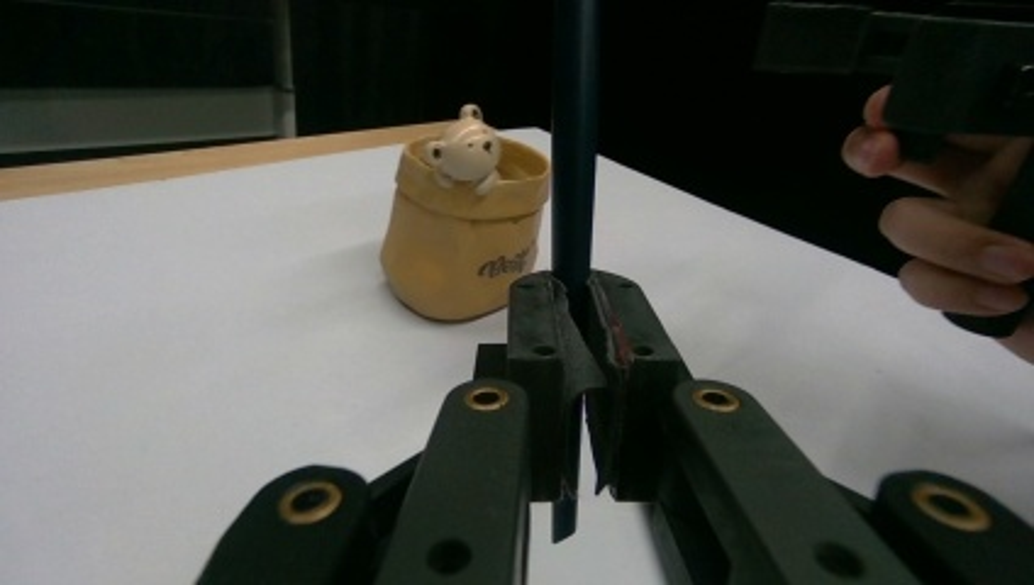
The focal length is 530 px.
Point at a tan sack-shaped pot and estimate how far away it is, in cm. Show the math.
Location: (462, 240)
Endpoints: (390, 214), (534, 240)
Apparent size = √((534 - 390)² + (240 - 214)²) = 146 px
Physical size ≈ 7.4 cm
Distance from the camera = focal length × physical size / apparent size = 530 × 7.4 / 146 = 26.9 cm
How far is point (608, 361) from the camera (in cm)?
8.4
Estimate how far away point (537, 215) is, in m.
0.28
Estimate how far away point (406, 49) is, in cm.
207.9
